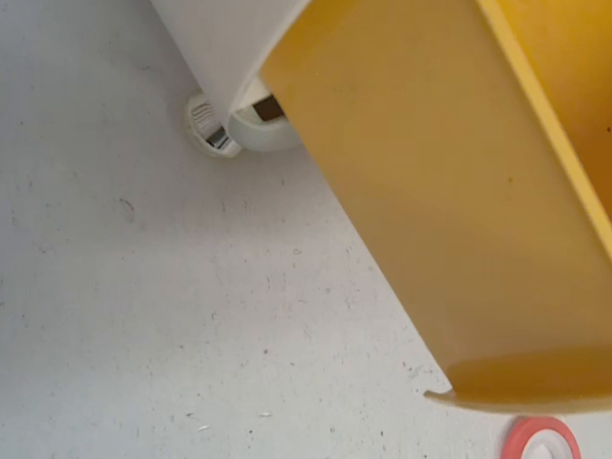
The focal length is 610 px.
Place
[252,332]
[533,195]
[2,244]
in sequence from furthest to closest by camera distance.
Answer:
[252,332] → [2,244] → [533,195]

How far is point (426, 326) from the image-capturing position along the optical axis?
0.149m

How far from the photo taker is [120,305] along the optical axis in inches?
9.02

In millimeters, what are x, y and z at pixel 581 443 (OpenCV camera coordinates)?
(156, 113, 318)

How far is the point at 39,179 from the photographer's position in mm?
226

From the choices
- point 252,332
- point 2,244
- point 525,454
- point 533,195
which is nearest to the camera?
point 533,195

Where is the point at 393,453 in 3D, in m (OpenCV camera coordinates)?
(0.041, 0.095, 0.267)

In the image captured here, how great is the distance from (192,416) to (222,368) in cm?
1.9

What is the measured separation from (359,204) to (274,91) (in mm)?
31

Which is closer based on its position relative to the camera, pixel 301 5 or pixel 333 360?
pixel 301 5

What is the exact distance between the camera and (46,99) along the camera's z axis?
23.1cm

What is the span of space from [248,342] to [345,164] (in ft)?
0.407

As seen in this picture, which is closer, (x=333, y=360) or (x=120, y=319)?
(x=120, y=319)

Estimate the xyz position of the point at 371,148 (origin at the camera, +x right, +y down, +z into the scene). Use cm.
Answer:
(1.5, -1.6, 13.0)

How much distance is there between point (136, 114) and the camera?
24.4 centimetres

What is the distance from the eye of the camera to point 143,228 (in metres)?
0.237

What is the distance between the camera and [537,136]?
0.315 feet

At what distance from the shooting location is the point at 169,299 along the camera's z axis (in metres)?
0.237

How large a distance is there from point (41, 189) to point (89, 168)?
0.017m

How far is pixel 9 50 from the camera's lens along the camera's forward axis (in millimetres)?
229

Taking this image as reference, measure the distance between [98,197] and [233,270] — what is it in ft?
0.179

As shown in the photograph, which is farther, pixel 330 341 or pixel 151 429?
pixel 330 341
